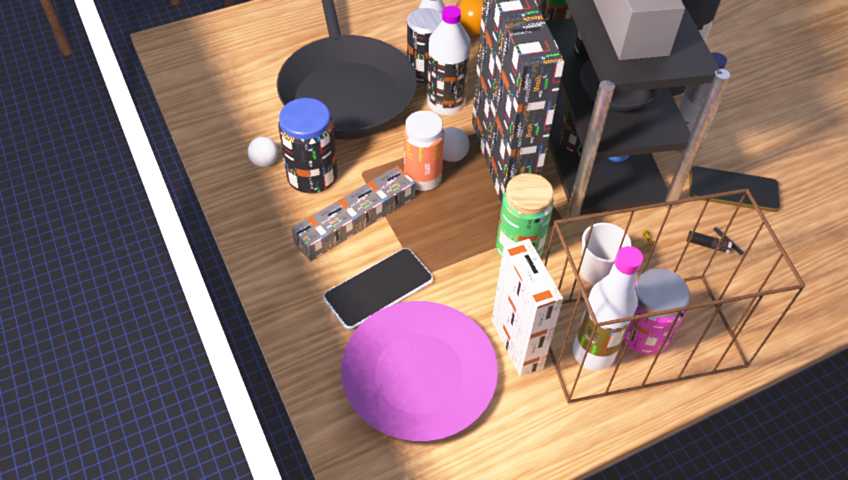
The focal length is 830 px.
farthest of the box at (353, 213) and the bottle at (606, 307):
the box
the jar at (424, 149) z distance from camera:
1.25 m
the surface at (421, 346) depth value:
1.16 m
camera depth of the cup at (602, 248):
1.24 m
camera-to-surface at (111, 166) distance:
2.26 m
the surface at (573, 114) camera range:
1.25 m
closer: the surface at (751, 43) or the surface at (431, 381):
the surface at (431, 381)
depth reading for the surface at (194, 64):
1.50 m
